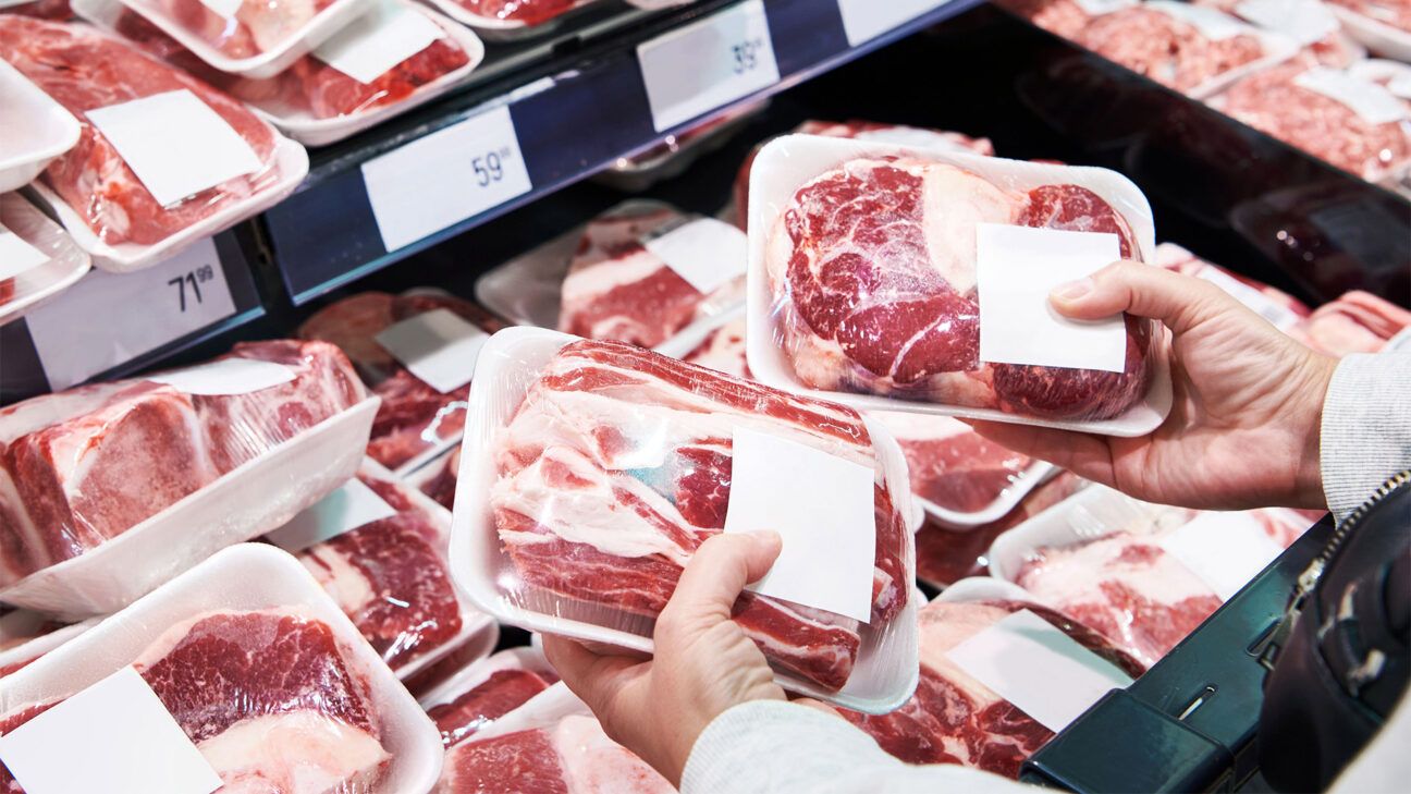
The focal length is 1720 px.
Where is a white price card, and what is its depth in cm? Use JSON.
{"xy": [129, 313], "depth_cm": 87.1}
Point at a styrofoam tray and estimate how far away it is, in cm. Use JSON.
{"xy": [586, 621], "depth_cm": 71.8}
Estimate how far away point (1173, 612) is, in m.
0.962
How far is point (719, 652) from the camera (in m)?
0.681
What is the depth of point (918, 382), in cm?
80.6
